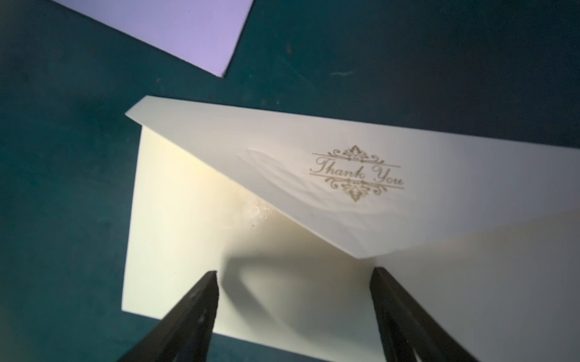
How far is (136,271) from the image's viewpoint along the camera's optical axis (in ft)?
0.379

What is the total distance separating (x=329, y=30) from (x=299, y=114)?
0.041 metres

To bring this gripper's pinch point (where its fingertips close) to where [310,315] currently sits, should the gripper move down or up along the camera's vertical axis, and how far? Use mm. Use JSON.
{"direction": "down", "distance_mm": 19}

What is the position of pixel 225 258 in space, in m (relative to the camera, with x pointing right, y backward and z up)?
(-0.035, -0.109, -0.045)

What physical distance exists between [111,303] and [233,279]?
78 millimetres

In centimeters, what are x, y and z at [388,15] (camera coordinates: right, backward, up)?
(4.7, -9.7, 6.9)

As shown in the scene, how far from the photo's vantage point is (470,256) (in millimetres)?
94

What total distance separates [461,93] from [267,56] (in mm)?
94

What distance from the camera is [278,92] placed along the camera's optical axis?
0.104 m

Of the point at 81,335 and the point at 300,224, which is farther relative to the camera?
the point at 81,335

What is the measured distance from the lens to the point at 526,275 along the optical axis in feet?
0.302

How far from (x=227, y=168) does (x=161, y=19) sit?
0.085 m

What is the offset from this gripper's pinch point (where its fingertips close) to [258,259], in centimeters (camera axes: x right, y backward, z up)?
(-2.2, -1.2, 0.7)

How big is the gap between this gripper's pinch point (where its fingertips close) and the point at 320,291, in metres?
0.015

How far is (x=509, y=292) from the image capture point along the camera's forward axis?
0.093 meters

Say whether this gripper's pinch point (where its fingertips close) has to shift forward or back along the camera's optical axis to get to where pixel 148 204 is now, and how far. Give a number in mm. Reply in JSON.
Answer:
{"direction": "forward", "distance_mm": 19}

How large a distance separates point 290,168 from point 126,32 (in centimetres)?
11.7

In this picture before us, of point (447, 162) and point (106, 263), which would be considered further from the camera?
point (106, 263)

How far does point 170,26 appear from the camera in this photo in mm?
110

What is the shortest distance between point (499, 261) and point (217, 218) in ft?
0.448

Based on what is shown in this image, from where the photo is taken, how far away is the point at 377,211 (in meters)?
0.097

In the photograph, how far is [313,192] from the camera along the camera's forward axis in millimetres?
100

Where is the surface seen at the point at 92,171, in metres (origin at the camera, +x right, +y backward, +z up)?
(-0.115, -0.118, -0.001)

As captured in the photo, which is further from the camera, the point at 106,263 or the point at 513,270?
the point at 106,263

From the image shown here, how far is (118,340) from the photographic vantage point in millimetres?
118
